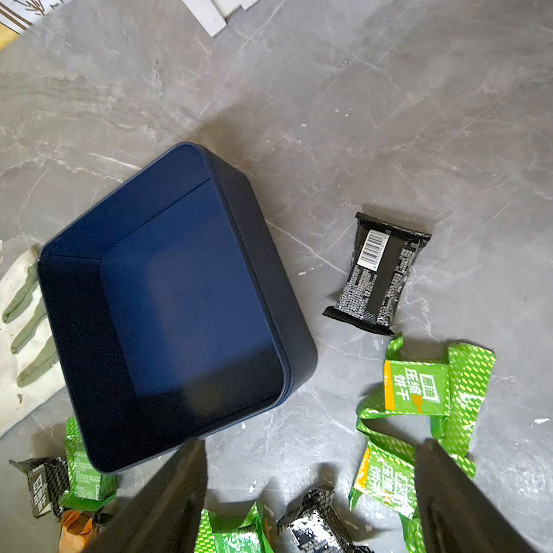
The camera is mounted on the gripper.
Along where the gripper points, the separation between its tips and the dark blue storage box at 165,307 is 0.186 meters.
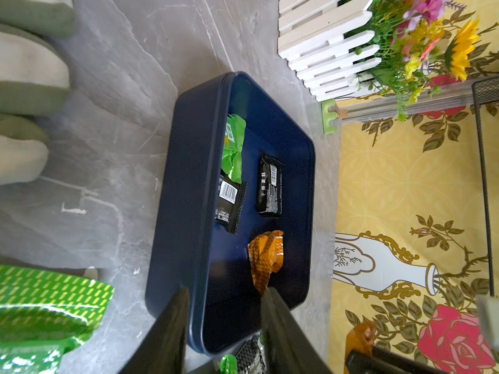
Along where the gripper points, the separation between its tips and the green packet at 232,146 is 0.132 meters.
